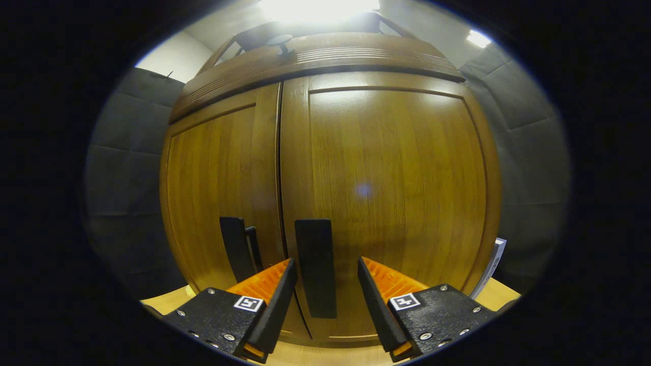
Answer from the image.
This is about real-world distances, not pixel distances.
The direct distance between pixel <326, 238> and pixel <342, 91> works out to 18 cm.
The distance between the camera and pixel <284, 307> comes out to 8 cm.
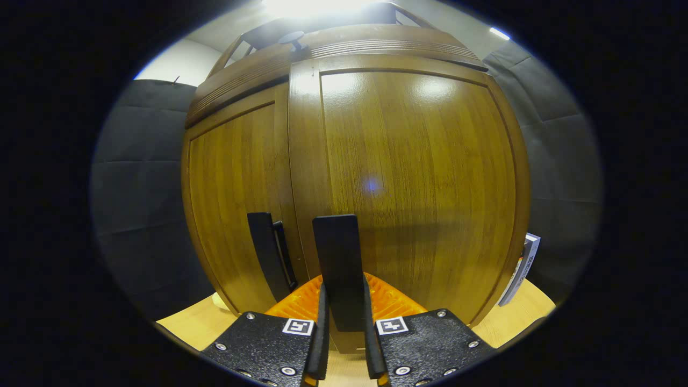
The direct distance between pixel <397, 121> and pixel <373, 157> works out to 5 cm.
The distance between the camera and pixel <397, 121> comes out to 15 cm.
